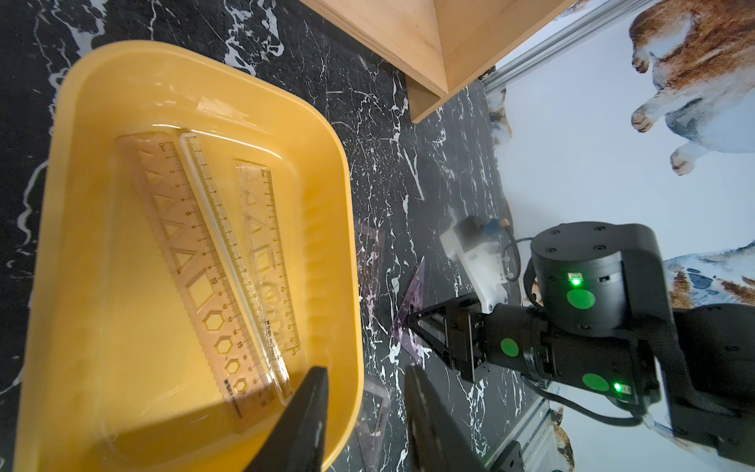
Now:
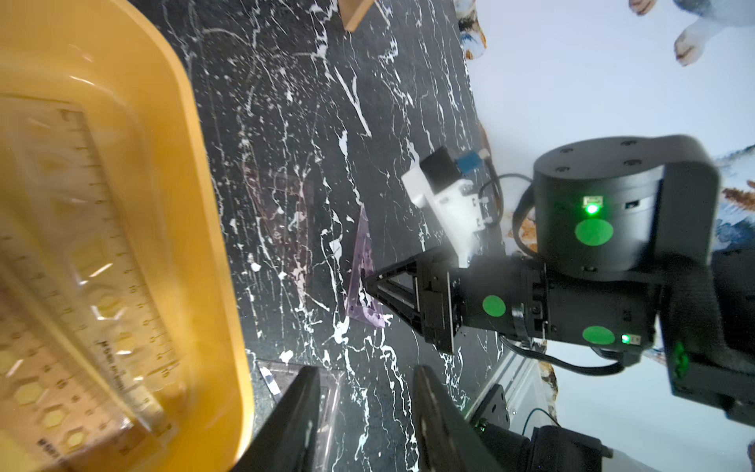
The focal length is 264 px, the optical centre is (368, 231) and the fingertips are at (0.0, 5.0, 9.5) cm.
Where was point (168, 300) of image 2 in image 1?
[298, 302]
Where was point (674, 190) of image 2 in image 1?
[633, 268]
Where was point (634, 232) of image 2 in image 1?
[611, 298]
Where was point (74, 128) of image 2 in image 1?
[265, 181]
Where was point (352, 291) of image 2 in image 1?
[403, 322]
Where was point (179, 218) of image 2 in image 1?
[317, 246]
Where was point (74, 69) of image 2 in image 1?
[273, 147]
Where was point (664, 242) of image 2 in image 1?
[636, 306]
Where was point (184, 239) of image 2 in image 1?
[319, 261]
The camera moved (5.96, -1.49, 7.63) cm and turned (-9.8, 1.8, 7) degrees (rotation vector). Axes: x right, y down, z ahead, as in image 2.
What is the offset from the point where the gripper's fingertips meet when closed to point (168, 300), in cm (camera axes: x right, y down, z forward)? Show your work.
In image 1: (298, 302)
Lens distortion: small
With the camera's turn undone = (298, 302) rotated by (9.8, -1.8, -7) degrees = (298, 264)
Parallax in x = 298 - 168 = 130 px
Pixels from centre = 298 - 368 = -70 px
Depth = (focal length × move right - pixels from centre × move ahead) / parallax = (264 × 5.96 - (-70) × 7.63) / 130 = (1573.44 - (-534.1)) / 130 = 2107.54 / 130 = 16.2 cm
Right of the camera ≈ -12.3 cm
Down from the camera ≈ 4.0 cm
Offset = (right, down, depth) - fingertips = (-12.3, 4.0, 16.2) - (0.0, 5.0, 9.5) = (-12.3, -1.0, 6.7) cm
Is that point where the fingertips would close? no
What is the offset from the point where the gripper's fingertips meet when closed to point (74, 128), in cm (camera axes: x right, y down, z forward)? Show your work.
In image 1: (265, 181)
Lens distortion: small
With the camera's turn undone = (265, 181) rotated by (9.8, -1.8, -7) degrees = (242, 146)
Parallax in x = 242 - 74 = 168 px
Pixels from centre = 242 - 368 = -126 px
Depth = (focal length × move right - pixels from centre × move ahead) / parallax = (264 × 5.96 - (-126) × 7.63) / 168 = (1573.44 - (-961.38)) / 168 = 2534.82 / 168 = 15.1 cm
Right of the camera ≈ -16.9 cm
Down from the camera ≈ -5.5 cm
Offset = (right, down, depth) - fingertips = (-16.9, -5.5, 15.1) - (0.0, 5.0, 9.5) = (-16.9, -10.5, 5.6) cm
Is that point where the fingertips would close? no
